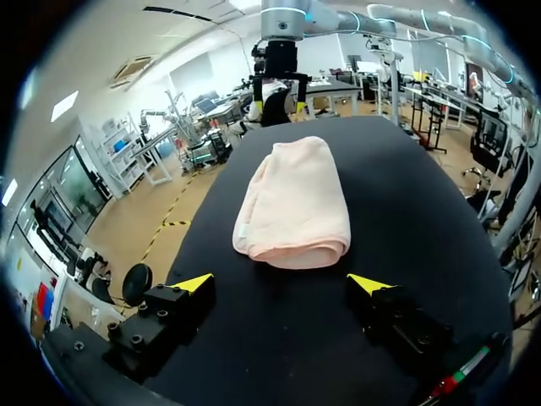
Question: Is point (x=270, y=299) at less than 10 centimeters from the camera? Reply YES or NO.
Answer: NO

